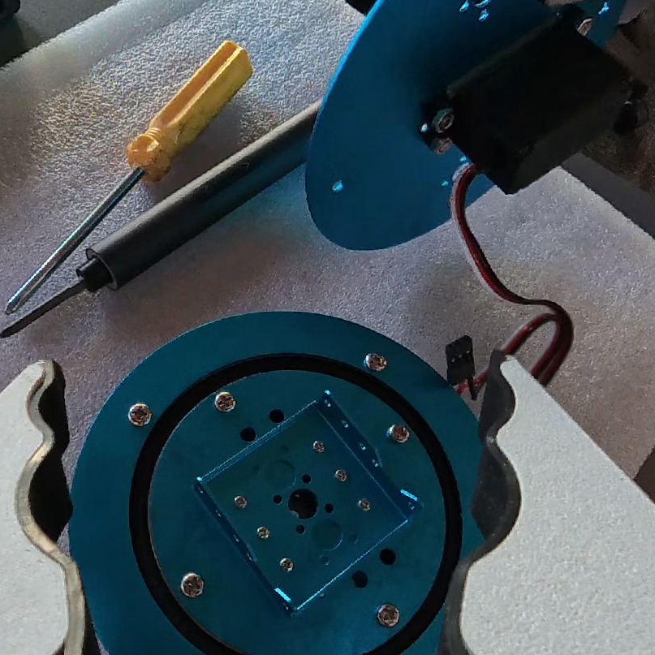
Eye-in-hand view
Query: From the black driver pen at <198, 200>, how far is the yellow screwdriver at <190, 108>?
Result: 4 cm
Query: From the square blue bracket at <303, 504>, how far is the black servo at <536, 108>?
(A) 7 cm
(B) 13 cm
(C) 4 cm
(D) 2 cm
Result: B
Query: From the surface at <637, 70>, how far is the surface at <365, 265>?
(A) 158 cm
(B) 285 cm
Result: A
